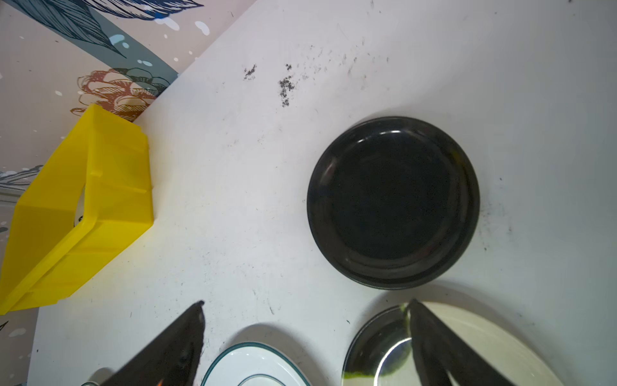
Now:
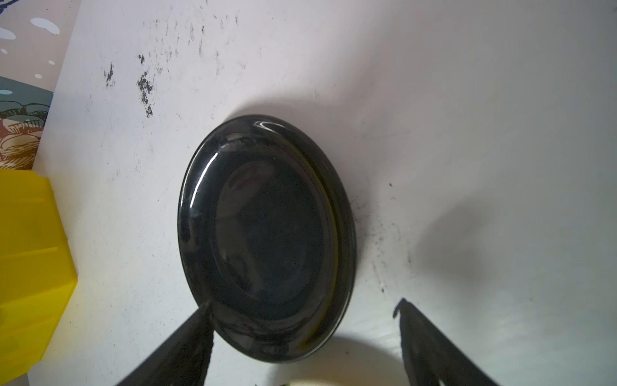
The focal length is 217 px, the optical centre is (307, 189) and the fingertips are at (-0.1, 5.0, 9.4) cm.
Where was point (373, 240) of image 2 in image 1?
[482, 214]
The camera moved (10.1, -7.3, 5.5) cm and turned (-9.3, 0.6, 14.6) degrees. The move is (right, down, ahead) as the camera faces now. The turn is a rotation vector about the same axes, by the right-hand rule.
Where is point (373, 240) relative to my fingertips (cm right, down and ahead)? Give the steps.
Match in image 1: (482, 214)
Lens distortion: small
Without the rotation = (482, 214) rotated by (9.3, -0.6, -14.6) degrees = (476, 134)
Disparity in y = 134 - 240 = -106 px
Pixels from centre = 134 - 189 = -55 px
Depth = (focal length × move down - pixels from centre × move ahead) / disparity = (217 × (-7.3) - (-55) × 5.5) / (-106) = (-1584.1 - (-302.5)) / (-106) = -1281.6 / (-106) = 12.1 cm
Right of the camera = (x - centre x) × depth / focal length = (373 - 307) × 12.1 / 217 = 3.7 cm
Down from the camera = (y - centre y) × depth / focal length = (240 - 189) × 12.1 / 217 = 2.8 cm
Offset = (right, down, depth) - fingertips = (3.7, 2.8, 12.1) - (-0.1, 5.0, 9.4) = (3.8, -2.2, 2.7) cm
Between the fingers? no
